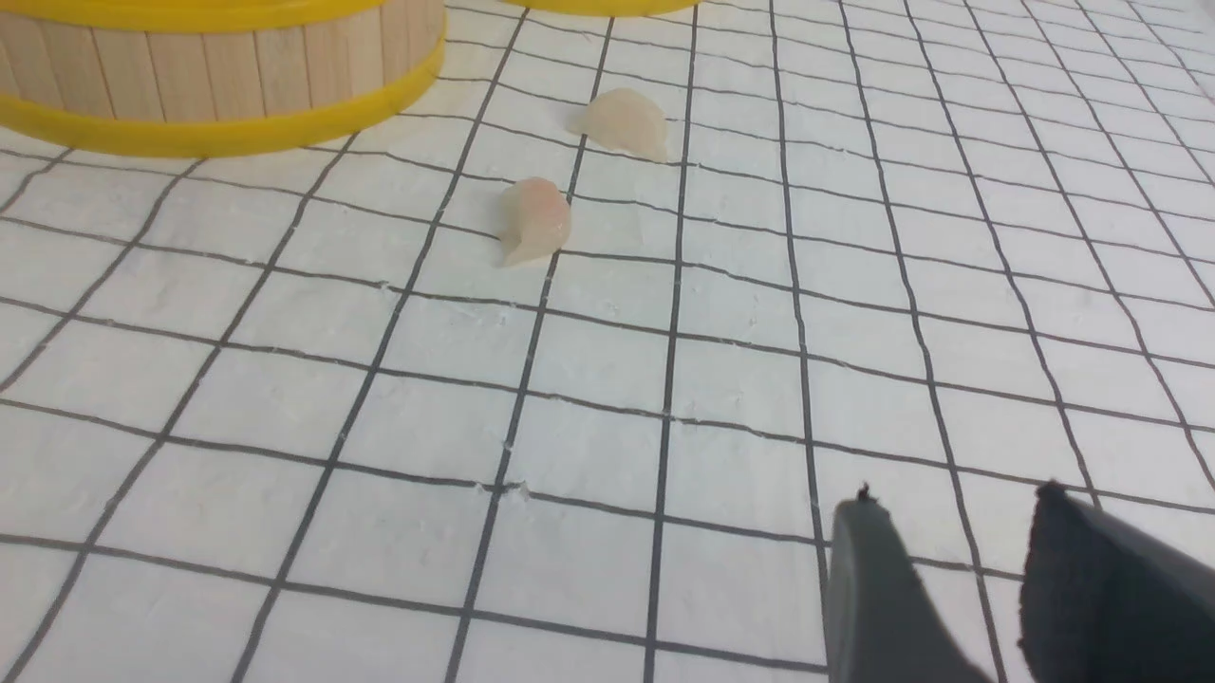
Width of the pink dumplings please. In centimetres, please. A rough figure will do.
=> 3
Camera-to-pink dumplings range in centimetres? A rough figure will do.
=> 34
